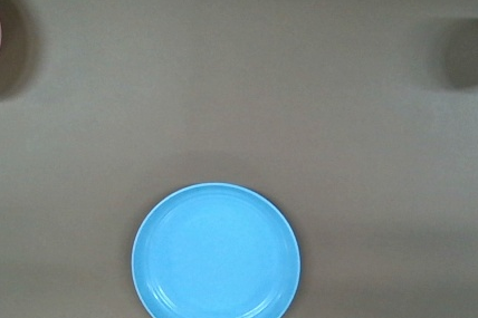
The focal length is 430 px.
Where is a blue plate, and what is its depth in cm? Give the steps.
Location: (214, 253)
Edges: (132, 264), (299, 264)
Size in the image = 299 − 132 = 167 px
Real size ≈ 19.9 cm
Distance = focal length × real size / size in the image = 430 × 19.9 / 167 = 51.2 cm
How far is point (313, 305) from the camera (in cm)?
53.4
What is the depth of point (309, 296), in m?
0.53
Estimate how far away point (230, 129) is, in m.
0.50
